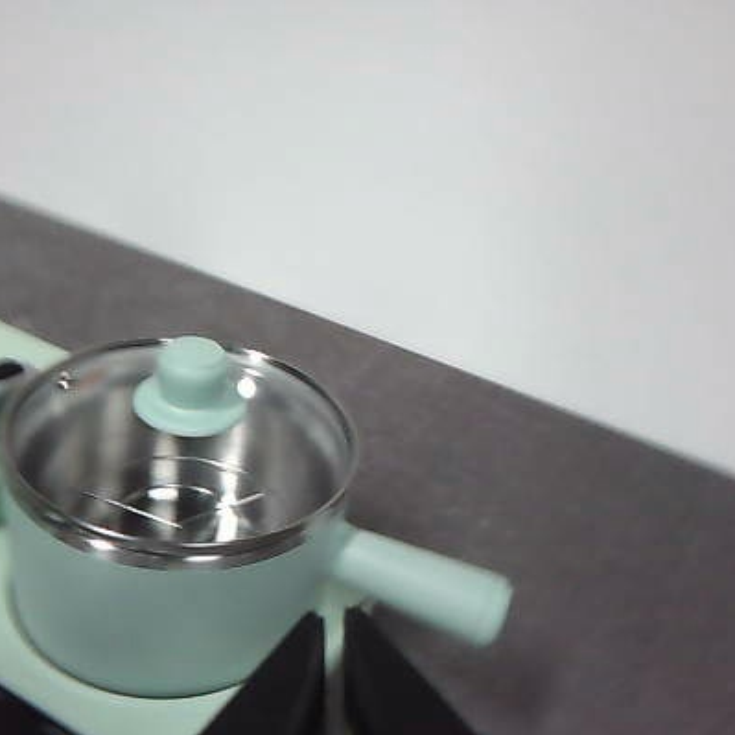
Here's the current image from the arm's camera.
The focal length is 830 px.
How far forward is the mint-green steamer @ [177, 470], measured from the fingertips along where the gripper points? 29.3 cm.
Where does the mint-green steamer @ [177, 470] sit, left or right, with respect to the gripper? Left.
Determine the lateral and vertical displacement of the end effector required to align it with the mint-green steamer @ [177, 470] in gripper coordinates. 8.0 cm left, 10.0 cm down.
